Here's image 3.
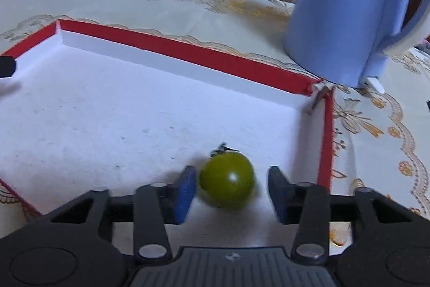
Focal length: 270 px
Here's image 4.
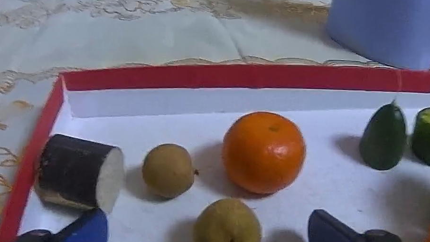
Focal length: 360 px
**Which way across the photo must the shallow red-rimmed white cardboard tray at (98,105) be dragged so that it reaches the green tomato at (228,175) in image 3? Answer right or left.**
right

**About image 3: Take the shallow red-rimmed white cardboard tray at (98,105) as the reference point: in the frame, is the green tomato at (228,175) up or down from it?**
down

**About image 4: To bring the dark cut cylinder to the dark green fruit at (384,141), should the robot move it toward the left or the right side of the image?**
right

